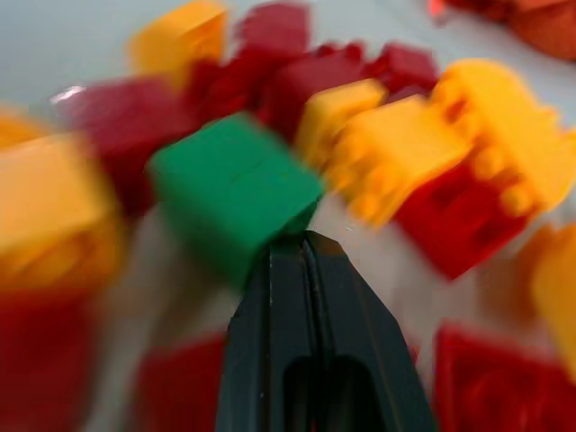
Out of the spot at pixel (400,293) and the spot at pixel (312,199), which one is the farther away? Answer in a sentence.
In this photo, of the spot at pixel (400,293) and the spot at pixel (312,199), the more distant one is the spot at pixel (400,293).
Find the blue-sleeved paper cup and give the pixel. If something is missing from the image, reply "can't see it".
can't see it
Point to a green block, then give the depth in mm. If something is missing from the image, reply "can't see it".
(229,193), 91 mm
